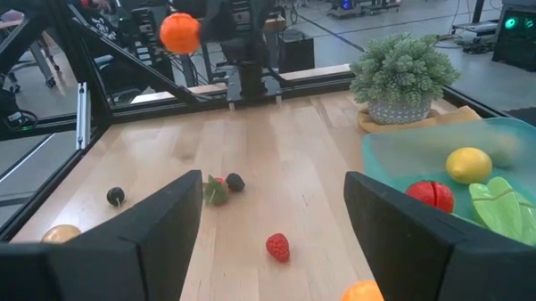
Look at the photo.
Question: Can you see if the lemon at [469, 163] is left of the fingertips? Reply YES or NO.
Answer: NO

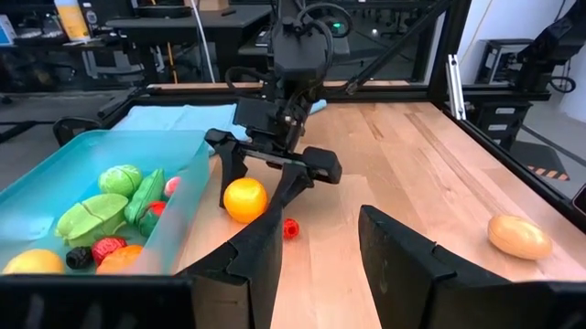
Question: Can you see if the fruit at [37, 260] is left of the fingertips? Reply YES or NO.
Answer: YES

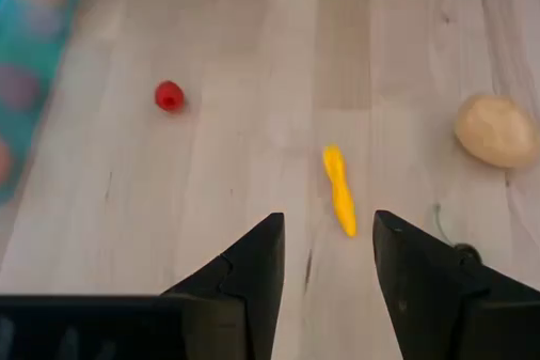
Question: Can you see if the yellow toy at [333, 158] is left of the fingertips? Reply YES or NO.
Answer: NO

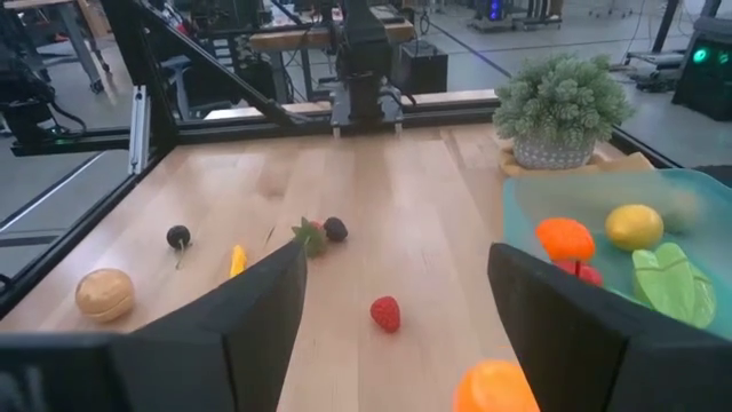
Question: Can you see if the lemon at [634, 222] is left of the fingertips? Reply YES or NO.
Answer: NO

